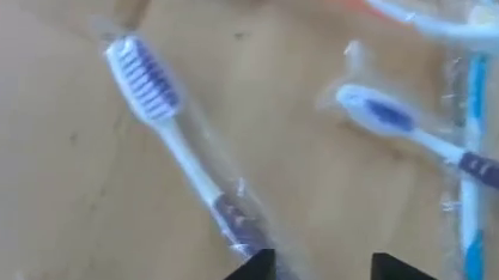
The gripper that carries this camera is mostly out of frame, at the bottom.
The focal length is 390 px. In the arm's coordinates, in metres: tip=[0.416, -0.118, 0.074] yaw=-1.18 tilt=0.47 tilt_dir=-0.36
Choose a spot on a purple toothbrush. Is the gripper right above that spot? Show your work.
Purple toothbrush: at (224, 208)
Spot straight below the gripper: (270, 243)
Offset right in the picture ≈ -0.020 m
Offset up in the picture ≈ 0.016 m
Picture right, in the arm's axes = (cos(yaw), sin(yaw)) = (cos(-1.18), sin(-1.18)) = (0.381, -0.925)
Picture up, in the arm's axes = (-sin(yaw), cos(yaw)) = (0.925, 0.381)
Move = offset right × picture right + offset up × picture up = -0.020 × (0.381, -0.925) + 0.016 × (0.925, 0.381) = (0.007, 0.025) m
Goal = tip + move = (0.416, -0.118) + (0.007, 0.025) = (0.423, -0.093) m
Distance to move = √(0.007² + 0.025²) = 0.026 m
Lined up (within 0.02 m)? 0.026 ≥ 0.02, so no
